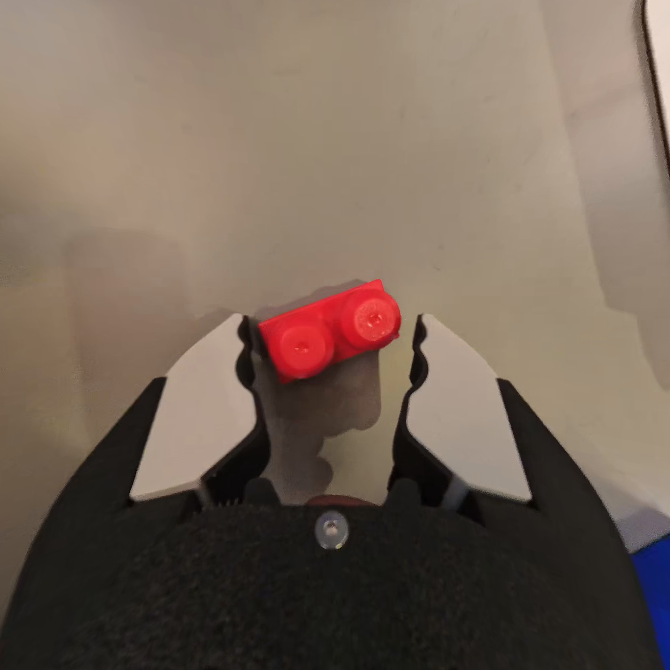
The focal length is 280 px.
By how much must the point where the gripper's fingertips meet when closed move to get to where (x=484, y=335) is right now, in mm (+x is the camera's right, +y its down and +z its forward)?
(91, 10, 26)

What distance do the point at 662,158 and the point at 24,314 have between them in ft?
1.222

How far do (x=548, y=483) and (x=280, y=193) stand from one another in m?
0.154

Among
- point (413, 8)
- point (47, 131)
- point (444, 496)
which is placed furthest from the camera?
point (413, 8)

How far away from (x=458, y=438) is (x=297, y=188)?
0.138m

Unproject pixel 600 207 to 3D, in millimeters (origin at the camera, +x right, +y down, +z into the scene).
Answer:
(166, -80, 176)

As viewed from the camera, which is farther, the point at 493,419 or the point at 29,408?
the point at 29,408

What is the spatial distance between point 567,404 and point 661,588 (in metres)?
0.123

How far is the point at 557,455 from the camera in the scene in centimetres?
6.6

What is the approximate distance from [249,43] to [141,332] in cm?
15.2

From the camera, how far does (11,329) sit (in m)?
0.130

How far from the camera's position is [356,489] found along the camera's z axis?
16.3 cm

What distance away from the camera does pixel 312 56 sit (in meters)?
0.143

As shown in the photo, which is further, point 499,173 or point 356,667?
point 499,173

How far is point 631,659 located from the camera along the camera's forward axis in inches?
1.56

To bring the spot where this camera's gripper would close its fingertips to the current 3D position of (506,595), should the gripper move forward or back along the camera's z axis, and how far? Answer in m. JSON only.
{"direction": "back", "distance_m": 0.101}

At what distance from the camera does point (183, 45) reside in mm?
134

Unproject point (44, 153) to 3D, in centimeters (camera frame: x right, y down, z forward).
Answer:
(-13.2, -8.3, 12.8)

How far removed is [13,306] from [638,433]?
0.370m

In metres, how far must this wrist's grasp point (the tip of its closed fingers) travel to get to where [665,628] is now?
0.252

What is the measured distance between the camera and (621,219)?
17.9cm

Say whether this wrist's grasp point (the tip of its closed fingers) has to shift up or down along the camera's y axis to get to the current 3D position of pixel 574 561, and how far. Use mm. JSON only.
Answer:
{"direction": "down", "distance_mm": 49}

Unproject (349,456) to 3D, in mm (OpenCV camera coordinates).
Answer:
(8, 70, 161)

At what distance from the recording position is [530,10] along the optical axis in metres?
0.160

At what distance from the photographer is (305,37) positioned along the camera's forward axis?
0.142 meters

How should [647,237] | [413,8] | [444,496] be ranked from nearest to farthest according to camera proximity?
[444,496] → [413,8] → [647,237]

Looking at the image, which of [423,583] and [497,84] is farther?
[497,84]
